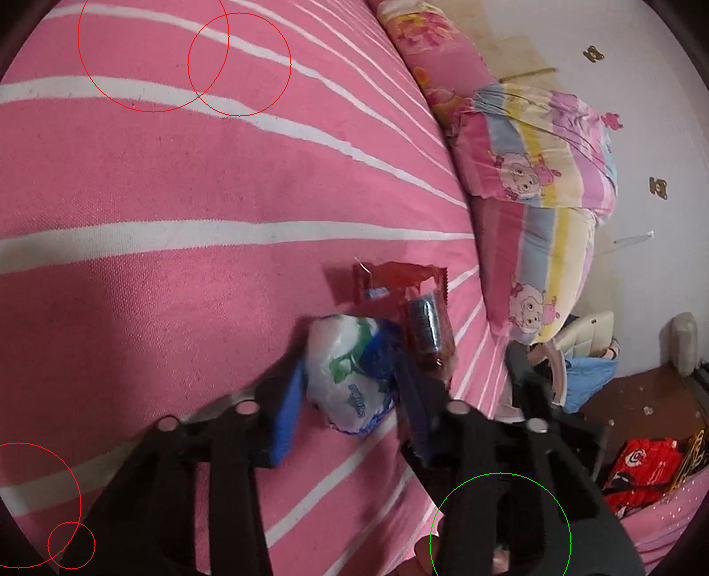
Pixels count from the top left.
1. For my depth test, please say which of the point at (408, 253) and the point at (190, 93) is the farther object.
point at (408, 253)
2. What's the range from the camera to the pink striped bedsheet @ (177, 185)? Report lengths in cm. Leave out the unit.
8.0
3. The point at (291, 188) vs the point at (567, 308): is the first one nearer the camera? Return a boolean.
true
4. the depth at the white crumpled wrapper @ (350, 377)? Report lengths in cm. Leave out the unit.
10.2
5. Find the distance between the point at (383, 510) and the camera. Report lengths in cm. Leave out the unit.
14.8
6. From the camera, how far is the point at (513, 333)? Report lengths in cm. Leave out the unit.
51.4
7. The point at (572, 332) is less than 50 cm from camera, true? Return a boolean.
false
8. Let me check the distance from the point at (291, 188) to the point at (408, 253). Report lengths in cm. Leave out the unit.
13.4
